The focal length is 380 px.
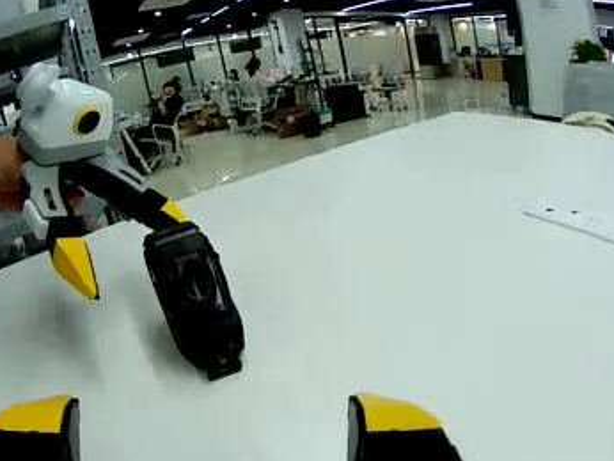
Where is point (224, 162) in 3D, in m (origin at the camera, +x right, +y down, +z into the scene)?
(-0.880, -0.743, 3.943)

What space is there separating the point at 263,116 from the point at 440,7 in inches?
150.37

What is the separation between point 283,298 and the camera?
1.008ft

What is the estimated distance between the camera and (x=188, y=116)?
17.579 feet

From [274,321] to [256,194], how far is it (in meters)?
0.322

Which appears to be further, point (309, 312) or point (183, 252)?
point (309, 312)

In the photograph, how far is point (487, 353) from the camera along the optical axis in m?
0.217

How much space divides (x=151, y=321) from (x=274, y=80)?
5.142 meters

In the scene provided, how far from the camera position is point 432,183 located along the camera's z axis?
50.9cm

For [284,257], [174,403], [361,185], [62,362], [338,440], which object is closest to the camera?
[338,440]

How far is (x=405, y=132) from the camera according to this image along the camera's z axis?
83.8 cm

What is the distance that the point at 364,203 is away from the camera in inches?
18.77

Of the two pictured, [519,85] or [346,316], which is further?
[519,85]

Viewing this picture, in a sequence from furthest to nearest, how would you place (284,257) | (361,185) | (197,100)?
(197,100) → (361,185) → (284,257)

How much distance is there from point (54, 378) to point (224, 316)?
0.151 meters

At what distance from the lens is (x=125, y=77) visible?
4788mm

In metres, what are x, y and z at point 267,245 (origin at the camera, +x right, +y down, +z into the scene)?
(-0.043, 0.016, 0.401)

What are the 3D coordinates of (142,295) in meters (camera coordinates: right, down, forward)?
(-0.156, 0.064, 0.332)

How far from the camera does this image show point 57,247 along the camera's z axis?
220 mm

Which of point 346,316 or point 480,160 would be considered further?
point 480,160

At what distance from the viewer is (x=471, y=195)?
45.0cm

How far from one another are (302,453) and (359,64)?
5959mm

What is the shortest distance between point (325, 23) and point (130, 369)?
20.480 ft
